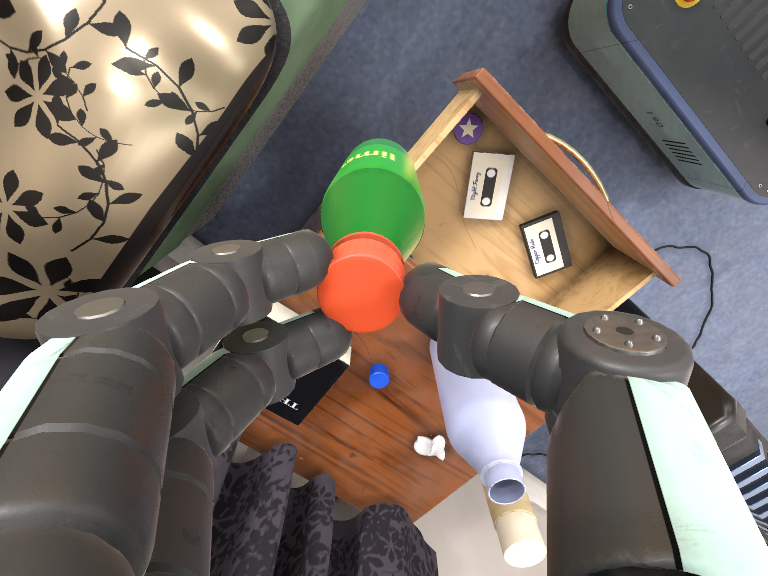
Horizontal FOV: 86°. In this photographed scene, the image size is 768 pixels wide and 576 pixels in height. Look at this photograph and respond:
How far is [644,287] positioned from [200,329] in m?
1.298

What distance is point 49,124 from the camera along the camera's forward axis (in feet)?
1.123

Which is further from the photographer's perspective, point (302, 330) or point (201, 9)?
point (201, 9)

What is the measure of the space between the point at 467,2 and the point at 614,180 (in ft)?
1.778

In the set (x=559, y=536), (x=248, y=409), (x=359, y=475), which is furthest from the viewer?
(x=359, y=475)

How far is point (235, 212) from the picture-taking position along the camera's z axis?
3.411ft

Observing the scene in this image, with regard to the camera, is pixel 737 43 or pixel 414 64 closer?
pixel 737 43

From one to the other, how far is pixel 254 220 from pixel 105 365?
3.403 ft

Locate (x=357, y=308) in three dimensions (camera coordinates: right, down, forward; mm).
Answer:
(-9, 7, 147)

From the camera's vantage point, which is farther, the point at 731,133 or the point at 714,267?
the point at 714,267

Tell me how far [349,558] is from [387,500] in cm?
11.0

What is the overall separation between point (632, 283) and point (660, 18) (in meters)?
0.436

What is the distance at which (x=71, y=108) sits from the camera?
1.117 feet

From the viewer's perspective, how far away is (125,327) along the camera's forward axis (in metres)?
0.081

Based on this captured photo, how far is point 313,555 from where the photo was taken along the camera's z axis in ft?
1.711

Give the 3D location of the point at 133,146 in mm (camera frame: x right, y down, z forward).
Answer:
(-228, -129, 373)

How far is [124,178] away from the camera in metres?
0.379

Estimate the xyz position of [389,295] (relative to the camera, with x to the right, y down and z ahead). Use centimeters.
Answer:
(0.2, 0.3, 14.4)

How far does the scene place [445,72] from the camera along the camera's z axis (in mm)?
914

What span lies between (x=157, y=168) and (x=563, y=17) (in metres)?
0.820

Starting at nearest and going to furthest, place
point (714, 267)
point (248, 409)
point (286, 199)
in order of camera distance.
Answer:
point (248, 409) → point (286, 199) → point (714, 267)

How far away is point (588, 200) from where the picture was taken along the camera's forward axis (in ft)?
1.714

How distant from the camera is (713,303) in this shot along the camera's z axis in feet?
3.816
